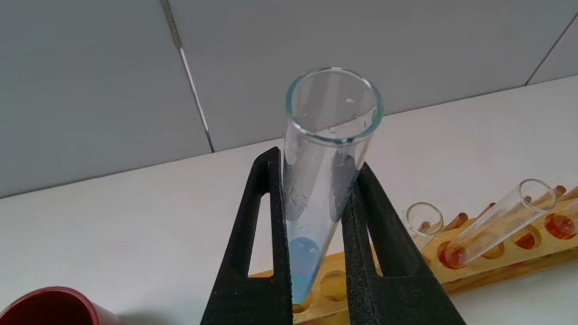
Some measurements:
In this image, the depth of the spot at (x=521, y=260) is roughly 28.0 cm.
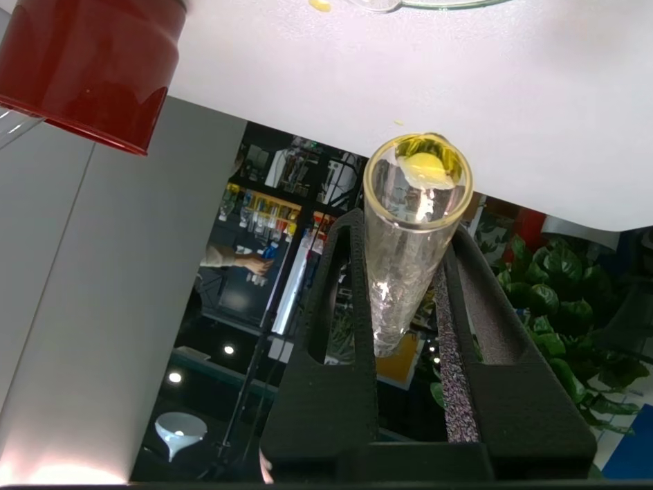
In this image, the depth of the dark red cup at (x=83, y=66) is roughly 23.1 cm.
